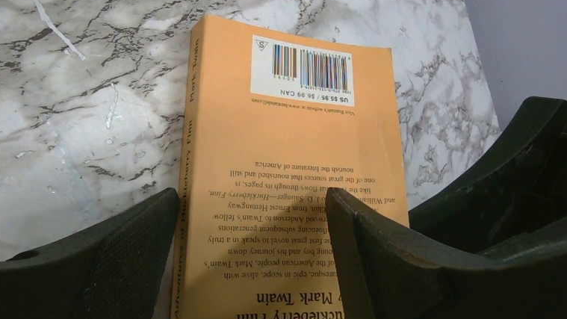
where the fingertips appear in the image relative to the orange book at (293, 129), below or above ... Below.
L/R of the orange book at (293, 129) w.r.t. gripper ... Right.
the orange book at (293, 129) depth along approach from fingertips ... 3 cm.
